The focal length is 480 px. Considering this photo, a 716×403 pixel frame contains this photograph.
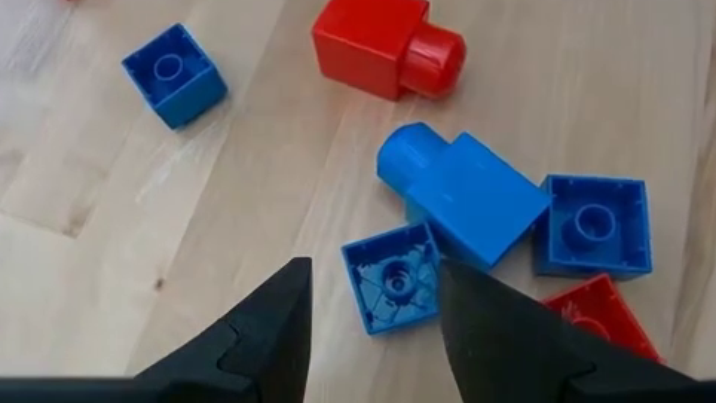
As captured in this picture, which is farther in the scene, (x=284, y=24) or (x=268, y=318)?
(x=284, y=24)

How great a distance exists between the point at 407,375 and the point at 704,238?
0.395ft

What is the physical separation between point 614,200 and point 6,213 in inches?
9.96

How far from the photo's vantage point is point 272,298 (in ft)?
0.272

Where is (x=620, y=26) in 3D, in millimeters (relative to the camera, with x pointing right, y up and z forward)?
(114, 76, 215)

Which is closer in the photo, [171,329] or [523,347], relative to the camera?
[523,347]

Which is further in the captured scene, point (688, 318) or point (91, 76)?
point (91, 76)

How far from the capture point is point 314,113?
21.3 cm

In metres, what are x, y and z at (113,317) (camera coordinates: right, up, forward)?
(-0.100, -0.047, 0.189)

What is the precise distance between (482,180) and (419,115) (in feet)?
0.182

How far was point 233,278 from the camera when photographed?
19.1cm

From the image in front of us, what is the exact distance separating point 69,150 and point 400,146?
0.512ft

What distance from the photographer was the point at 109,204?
206mm

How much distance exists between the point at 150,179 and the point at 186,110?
0.113ft

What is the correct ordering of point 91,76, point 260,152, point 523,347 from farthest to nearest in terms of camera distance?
point 91,76
point 260,152
point 523,347

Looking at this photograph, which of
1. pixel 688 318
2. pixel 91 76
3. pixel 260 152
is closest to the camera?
pixel 688 318

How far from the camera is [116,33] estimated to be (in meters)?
0.237

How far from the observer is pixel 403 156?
0.176 metres

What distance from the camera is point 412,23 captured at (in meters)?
0.187

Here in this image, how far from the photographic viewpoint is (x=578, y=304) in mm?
163

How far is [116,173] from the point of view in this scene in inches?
8.30

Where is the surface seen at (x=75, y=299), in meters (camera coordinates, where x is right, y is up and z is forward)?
(-0.119, -0.041, 0.193)
